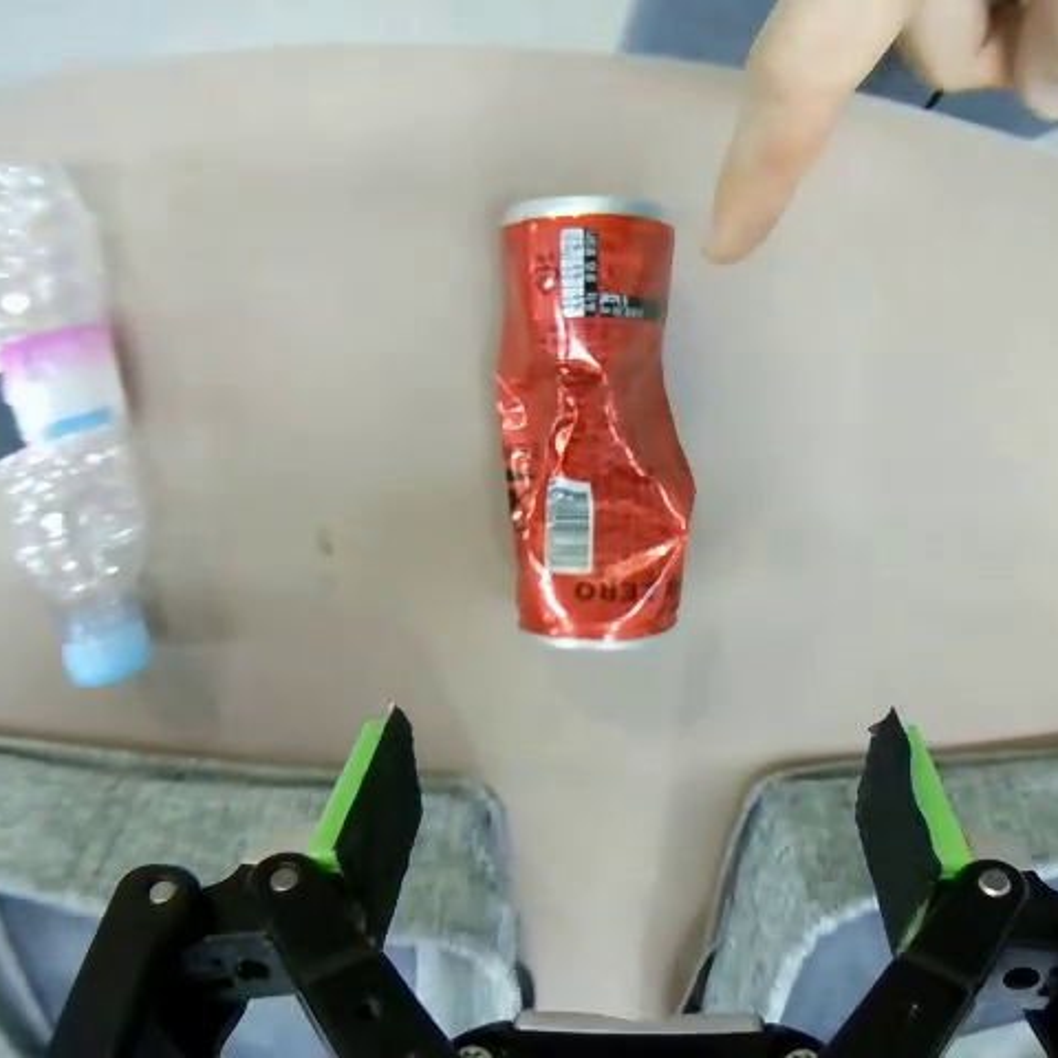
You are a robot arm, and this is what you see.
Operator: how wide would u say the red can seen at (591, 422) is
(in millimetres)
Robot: About 52 millimetres, judging by the image.
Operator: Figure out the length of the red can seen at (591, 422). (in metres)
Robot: Maybe 0.127 metres.
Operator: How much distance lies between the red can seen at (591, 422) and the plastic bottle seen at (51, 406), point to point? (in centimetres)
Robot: Around 16.0 centimetres.
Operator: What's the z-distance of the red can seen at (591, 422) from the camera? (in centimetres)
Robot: The depth is 21.6 centimetres.
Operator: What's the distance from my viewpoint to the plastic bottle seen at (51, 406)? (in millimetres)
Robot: About 193 millimetres from the camera.
